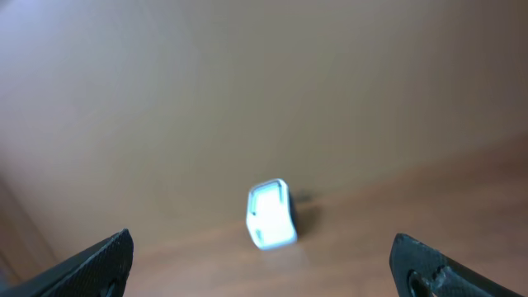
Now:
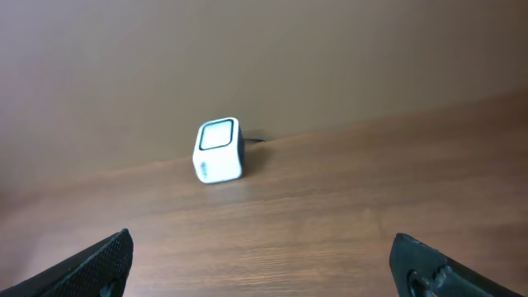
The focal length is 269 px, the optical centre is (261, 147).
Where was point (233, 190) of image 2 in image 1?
[290, 256]
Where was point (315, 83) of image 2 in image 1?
[355, 137]
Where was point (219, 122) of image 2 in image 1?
[267, 184]
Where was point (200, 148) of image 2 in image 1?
[253, 213]
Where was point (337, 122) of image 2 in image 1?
[385, 171]
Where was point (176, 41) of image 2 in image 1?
[222, 118]
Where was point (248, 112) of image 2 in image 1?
[294, 172]
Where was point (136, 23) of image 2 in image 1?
[188, 109]
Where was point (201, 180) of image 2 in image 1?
[258, 246]
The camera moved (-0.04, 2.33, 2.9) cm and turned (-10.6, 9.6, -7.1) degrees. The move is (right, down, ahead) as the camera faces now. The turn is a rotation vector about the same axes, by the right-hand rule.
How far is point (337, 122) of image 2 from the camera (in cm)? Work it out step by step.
In image 1: (385, 171)
Lens distortion: small
Without the rotation = (385, 171) rotated by (10.6, -9.6, 7.1) degrees = (333, 133)
Shift in y = 133 − 122 = 11 px
Pixels from centre = 133 − 147 = -14 px
Depth = (focal length × move down − pixels from centre × move ahead) ÷ shift = (269 × 2.33 − (-14) × 2.9) ÷ 11 = (626.77 − (-40.6)) ÷ 11 = 667.37 ÷ 11 = 60.7 cm
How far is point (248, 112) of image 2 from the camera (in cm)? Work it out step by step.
In image 1: (294, 172)
Lens distortion: small
Without the rotation = (294, 172) rotated by (10.6, -9.6, 7.1) degrees = (249, 123)
Shift in y = 123 − 112 = 11 px
Pixels from centre = 123 − 147 = -24 px
Depth = (focal length × move down − pixels from centre × move ahead) ÷ shift = (269 × 2.33 − (-24) × 2.9) ÷ 11 = (626.77 − (-69.6)) ÷ 11 = 696.37 ÷ 11 = 63.3 cm
